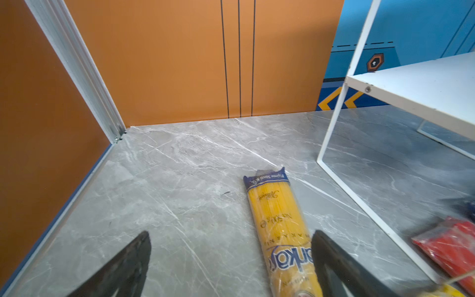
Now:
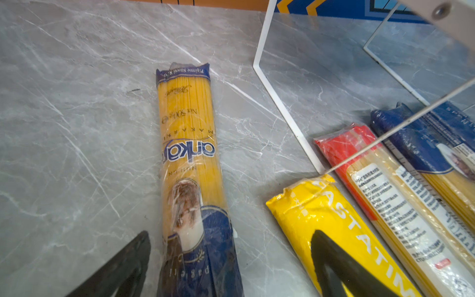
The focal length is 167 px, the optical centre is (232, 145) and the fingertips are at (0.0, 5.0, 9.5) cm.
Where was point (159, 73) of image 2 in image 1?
[247, 179]
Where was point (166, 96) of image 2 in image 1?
[259, 201]
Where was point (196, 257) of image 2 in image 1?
out of view
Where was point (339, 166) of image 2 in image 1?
[463, 277]
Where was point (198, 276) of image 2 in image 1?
out of view
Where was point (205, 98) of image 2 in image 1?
[293, 201]
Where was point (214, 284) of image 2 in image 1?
out of view
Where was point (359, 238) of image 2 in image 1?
out of view
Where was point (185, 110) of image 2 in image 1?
[281, 215]
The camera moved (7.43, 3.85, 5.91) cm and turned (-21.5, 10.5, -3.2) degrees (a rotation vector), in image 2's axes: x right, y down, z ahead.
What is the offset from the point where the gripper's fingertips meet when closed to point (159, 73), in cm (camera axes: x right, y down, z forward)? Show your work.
In image 1: (247, 179)
Lens distortion: small
With the camera's turn undone = (247, 179) rotated by (21.5, -10.5, 3.2) degrees = (216, 115)
Shift in x = 216 - 159 = 57 px
Pixels from centre = 216 - 232 = -16 px
Depth = (focal length * move right - pixels from centre * move ahead) / shift = (167 * 7.43 - (-16) * 5.91) / 57 = (1240.81 - (-94.56)) / 57 = 1335.37 / 57 = 23.4 cm
Right of the camera: about -10.2 cm
Down from the camera: about -9.5 cm
From the fingertips = (right, down, depth) - fingertips = (-10.2, -9.5, 23.4) - (0.0, 5.0, 9.5) = (-10.2, -14.5, 13.9) cm
Would closing now pinch that exact spot? no
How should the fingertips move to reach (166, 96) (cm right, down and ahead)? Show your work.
In image 1: (259, 201)
Lens distortion: small
With the camera's turn undone = (259, 201) rotated by (21.5, -10.5, 3.2) degrees = (226, 136)
Shift in x = 226 - 166 = 60 px
Pixels from centre = 226 - 232 = -6 px
Depth = (focal length * move right - pixels from centre * move ahead) / shift = (167 * 7.43 - (-6) * 5.91) / 60 = (1240.81 - (-35.46)) / 60 = 1276.27 / 60 = 21.3 cm
Right of the camera: about -8.4 cm
Down from the camera: about -5.9 cm
From the fingertips = (right, down, depth) - fingertips = (-8.4, -5.9, 21.3) - (0.0, 5.0, 9.5) = (-8.4, -10.9, 11.8) cm
Would closing now pinch that exact spot? no
